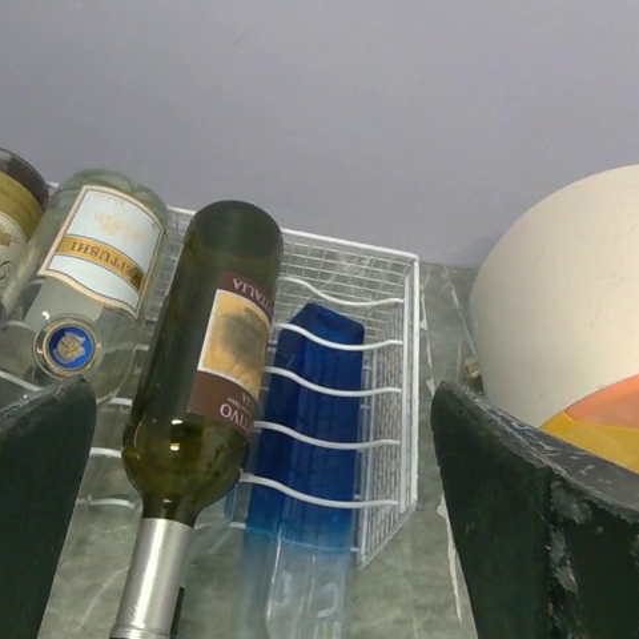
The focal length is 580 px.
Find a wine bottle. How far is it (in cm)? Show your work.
Location: (201, 378)
Opposite edges: (130, 408), (247, 438)
Size in the image = √((247 − 130)² + (438 − 408)²) = 121 px
True size ≈ 6.9 cm
Depth = focal length × true size / size in the image = 580 × 6.9 / 121 = 33.1 cm
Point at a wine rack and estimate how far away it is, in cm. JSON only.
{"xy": [320, 265], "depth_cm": 48.8}
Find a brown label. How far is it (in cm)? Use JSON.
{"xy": [233, 353], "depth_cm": 34.4}
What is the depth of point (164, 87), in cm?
51.5
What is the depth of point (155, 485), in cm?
30.9
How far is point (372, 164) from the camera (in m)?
0.567
